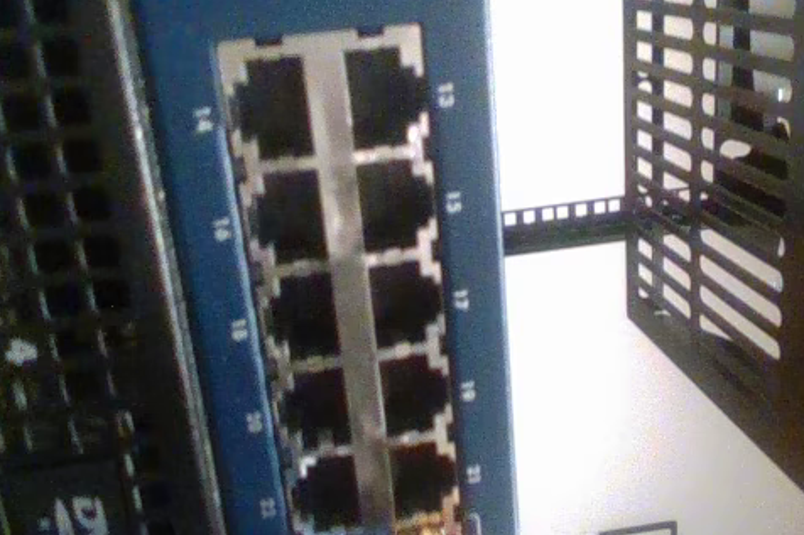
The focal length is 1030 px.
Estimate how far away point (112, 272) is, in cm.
12.3
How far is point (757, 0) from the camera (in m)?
0.386
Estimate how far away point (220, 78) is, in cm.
12.6
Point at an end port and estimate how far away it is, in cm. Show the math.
Position in the image: (387, 93)
Edge pixels: (383, 49), (393, 145)
Size in pixels = √((393 - 383)² + (145 - 49)²) = 97 px
True size ≈ 1.2 cm
Distance = focal length · true size / size in pixels = 1030 · 1.2 / 97 = 12.7 cm
